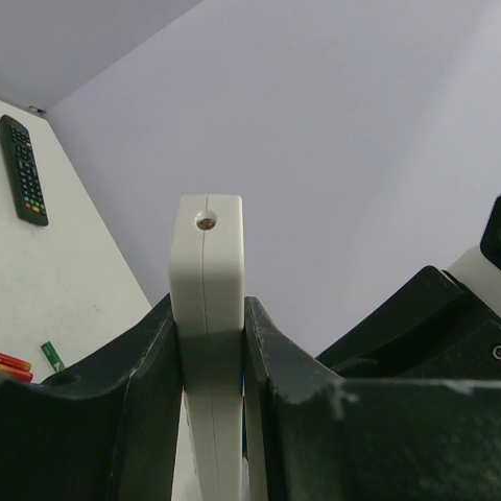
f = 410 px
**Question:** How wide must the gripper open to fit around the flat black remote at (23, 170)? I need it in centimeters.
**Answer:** 4.3cm

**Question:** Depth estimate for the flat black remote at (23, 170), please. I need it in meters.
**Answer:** 0.584m

